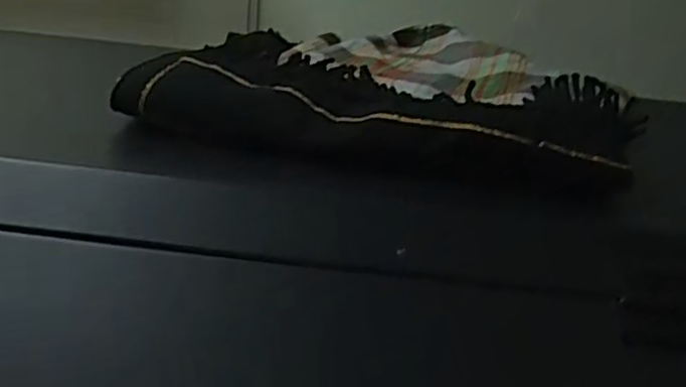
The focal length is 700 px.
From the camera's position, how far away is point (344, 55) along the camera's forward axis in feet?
1.912

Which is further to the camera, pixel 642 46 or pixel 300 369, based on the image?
pixel 642 46

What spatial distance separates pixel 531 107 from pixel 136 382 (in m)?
0.560

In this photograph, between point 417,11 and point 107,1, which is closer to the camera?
point 417,11

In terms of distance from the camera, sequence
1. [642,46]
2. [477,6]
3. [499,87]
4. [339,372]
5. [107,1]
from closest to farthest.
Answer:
[499,87], [339,372], [642,46], [477,6], [107,1]

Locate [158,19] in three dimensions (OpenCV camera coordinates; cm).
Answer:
(-40.3, -37.9, 152.6)

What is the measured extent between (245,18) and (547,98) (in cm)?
99.2

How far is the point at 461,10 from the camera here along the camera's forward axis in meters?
1.213

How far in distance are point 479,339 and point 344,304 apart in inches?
5.83

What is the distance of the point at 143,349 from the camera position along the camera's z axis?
2.548 ft

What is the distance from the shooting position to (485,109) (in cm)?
41.9

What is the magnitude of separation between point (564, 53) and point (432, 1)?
0.987 feet

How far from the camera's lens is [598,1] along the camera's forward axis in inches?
37.03

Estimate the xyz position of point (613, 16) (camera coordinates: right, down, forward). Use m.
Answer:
(0.355, -0.232, 0.918)

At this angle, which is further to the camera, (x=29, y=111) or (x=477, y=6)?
(x=477, y=6)

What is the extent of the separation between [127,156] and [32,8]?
119.0 cm

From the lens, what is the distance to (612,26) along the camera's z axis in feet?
3.012

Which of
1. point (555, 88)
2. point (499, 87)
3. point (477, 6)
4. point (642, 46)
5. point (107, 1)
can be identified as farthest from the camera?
point (107, 1)

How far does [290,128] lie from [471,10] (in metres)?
0.840

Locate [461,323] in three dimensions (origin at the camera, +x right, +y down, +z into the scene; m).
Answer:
(0.115, 0.125, 0.677)

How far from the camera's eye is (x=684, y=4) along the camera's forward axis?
2.560 feet

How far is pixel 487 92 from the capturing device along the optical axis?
0.511 m

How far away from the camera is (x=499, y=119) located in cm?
41.2
